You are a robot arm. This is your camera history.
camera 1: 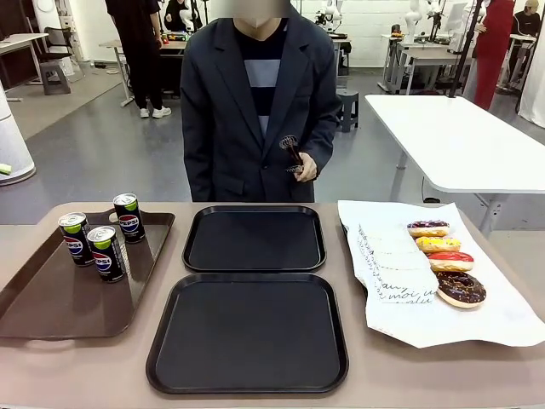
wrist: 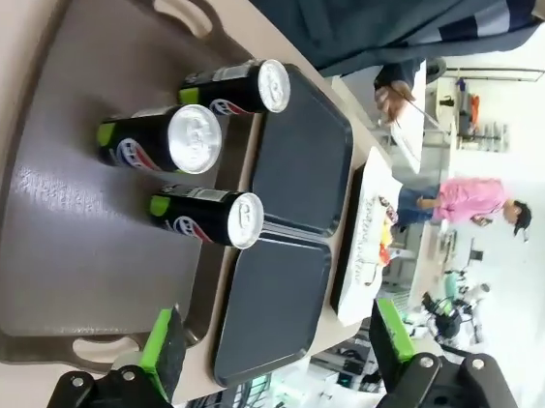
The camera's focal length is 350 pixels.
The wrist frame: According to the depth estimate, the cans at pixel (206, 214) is 31.2 cm from the camera.
